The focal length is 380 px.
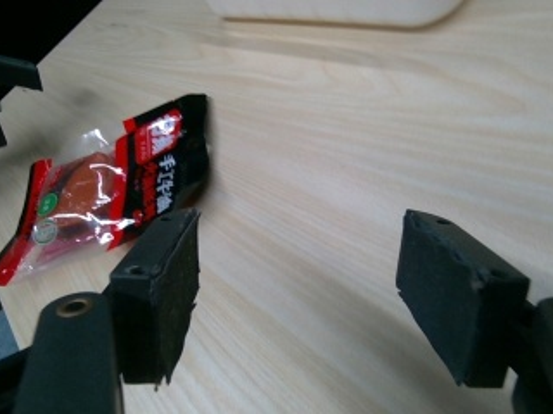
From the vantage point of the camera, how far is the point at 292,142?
0.209m

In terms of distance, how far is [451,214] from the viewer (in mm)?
149

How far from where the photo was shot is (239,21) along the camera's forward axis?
314 mm

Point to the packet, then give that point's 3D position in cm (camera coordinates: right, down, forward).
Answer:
(104, 194), at (-10.9, -0.8, 23.4)

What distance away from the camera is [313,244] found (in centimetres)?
16.8

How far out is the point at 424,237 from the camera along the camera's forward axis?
0.088m

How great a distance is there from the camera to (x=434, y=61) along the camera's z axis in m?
0.195

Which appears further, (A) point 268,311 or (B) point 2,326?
(B) point 2,326

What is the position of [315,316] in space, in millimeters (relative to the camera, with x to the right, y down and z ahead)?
(15, 44, 150)

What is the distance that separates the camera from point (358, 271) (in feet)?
0.500

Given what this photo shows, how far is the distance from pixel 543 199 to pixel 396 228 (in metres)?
0.051

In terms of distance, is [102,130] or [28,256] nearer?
[28,256]

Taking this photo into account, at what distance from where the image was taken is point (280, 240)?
177mm

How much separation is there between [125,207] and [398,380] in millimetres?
176

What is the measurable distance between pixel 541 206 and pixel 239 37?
0.246 metres

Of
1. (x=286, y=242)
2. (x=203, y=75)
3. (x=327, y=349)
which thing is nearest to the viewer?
(x=327, y=349)

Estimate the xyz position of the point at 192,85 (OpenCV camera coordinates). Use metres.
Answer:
(-0.066, -0.095, 0.291)
